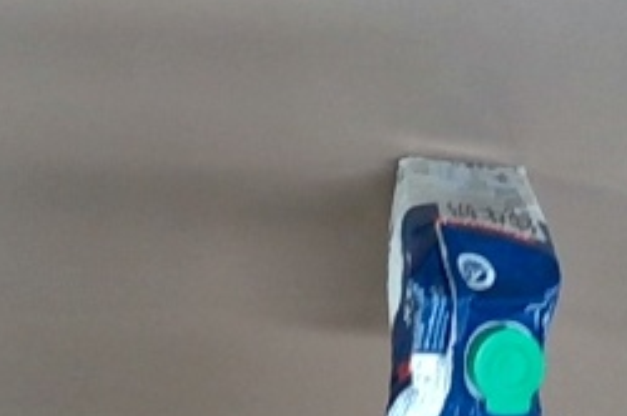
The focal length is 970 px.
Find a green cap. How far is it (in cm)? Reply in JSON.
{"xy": [502, 354], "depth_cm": 39.9}
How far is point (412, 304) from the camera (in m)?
0.414
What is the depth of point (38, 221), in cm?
61.8
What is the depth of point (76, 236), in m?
0.617
